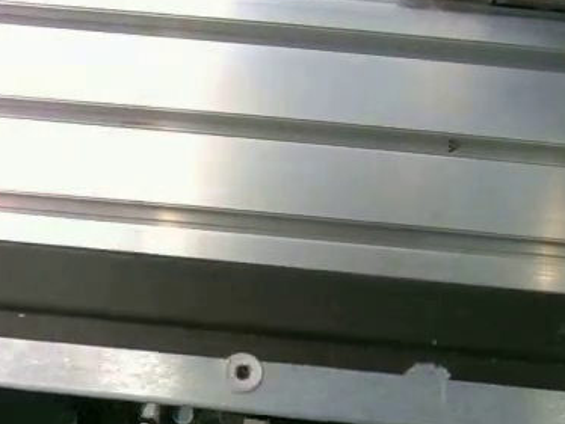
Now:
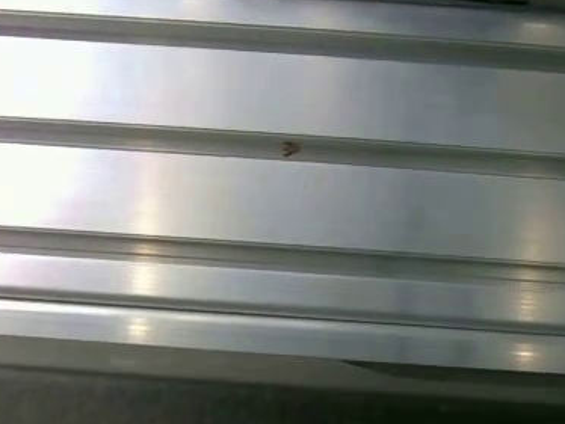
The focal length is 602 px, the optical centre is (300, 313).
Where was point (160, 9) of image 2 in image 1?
[345, 19]
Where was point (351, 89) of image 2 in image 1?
[509, 95]
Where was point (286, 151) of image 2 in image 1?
[449, 148]
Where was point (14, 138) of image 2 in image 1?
[213, 128]
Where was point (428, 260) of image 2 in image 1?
out of view
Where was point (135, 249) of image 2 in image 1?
[315, 229]
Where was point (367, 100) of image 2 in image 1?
[523, 105]
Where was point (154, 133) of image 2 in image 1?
[337, 128]
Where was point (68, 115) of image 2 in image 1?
[263, 110]
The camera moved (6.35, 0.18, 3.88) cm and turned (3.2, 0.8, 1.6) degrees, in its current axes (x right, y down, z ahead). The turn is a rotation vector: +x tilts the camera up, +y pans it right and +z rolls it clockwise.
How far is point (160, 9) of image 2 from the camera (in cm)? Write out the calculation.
Same point in image 1: (345, 19)
Lens distortion: small
Corrected for the turn = (345, 19) rotated by (-3.2, -0.8, -1.6) degrees = (328, 59)
Shift in x = 328 - 160 = 168 px
Pixels from centre = 328 - 300 = 28 px
Depth = (focal length · move right - pixels from centre · move ahead) / shift = (602 · 6.35 - 28 · 3.88) / 168 = (3822.7 - 108.64) / 168 = 3714.06 / 168 = 22.1 cm
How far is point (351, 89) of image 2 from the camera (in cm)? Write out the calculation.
Same point in image 1: (509, 95)
Lens distortion: small
Corrected for the turn = (509, 95) rotated by (-3.2, -0.8, -1.6) degrees = (490, 128)
Shift in x = 490 - 351 = 139 px
Pixels from centre = 490 - 300 = 190 px
Depth = (focal length · move right - pixels from centre · move ahead) / shift = (602 · 6.35 - 190 · 3.88) / 139 = (3822.7 - 737.2) / 139 = 3085.5 / 139 = 22.2 cm
